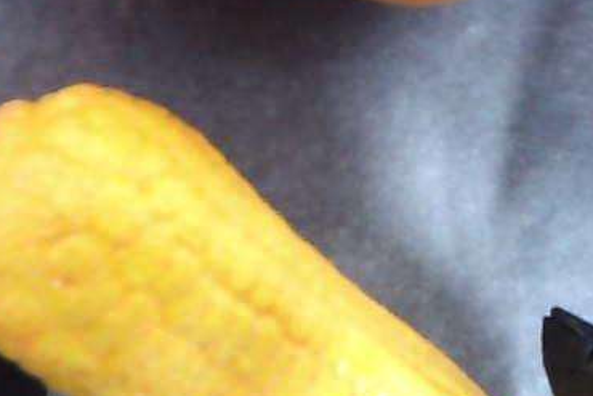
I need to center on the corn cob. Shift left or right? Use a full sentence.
With the gripper as reference, the corn cob sits to the left.
